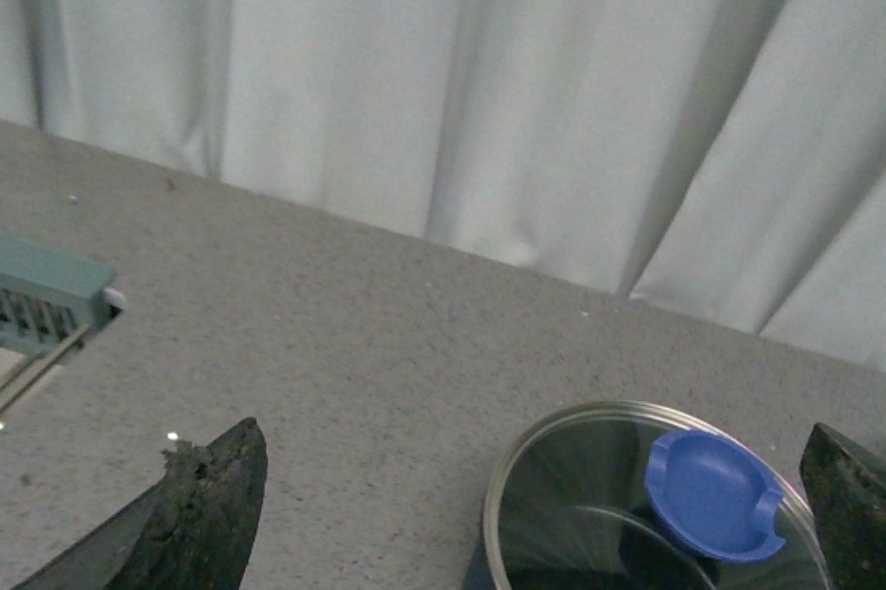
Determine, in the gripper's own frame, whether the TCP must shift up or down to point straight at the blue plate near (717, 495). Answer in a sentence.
Move the gripper down.
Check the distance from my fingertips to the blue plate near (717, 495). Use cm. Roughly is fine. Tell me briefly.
About 20 centimeters.
